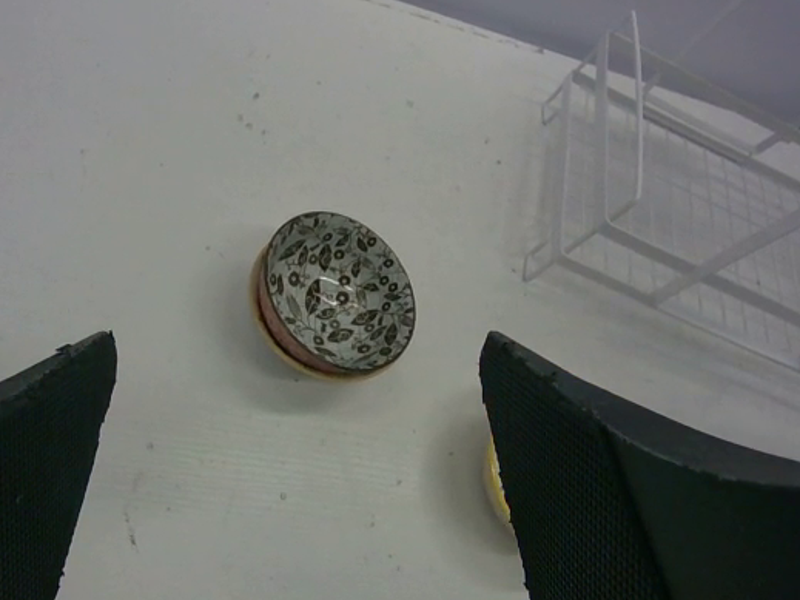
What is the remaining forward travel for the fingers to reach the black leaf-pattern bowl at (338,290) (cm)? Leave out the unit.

21.6

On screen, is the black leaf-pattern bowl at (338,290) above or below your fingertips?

above

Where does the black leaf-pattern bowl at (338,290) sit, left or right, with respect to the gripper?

right

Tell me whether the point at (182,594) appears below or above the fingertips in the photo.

below

